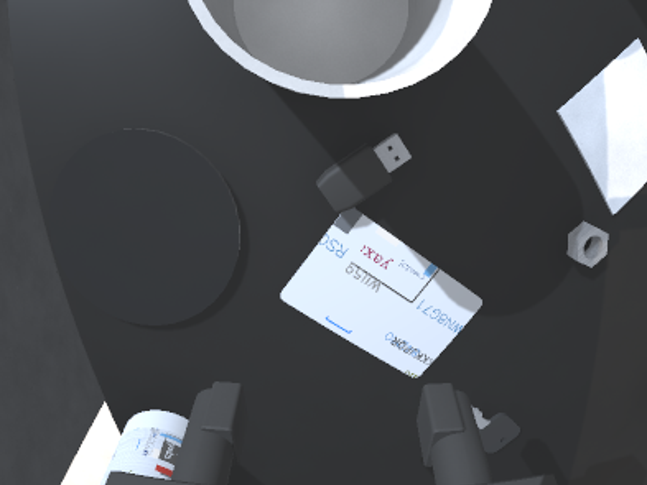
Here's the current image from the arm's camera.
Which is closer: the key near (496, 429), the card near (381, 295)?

The card is closest.

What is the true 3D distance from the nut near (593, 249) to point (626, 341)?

That's roughly 3.1 in.

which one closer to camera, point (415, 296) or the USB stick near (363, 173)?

The USB stick near (363, 173) is the nearer one.

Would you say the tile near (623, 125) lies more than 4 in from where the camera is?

yes

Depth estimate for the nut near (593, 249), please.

Roughly 8.3 in from the viewpoint.

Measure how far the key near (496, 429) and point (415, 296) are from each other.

They're about 4.3 in apart.

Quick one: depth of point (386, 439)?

9.6 in, roughly.

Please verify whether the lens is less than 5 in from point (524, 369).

no

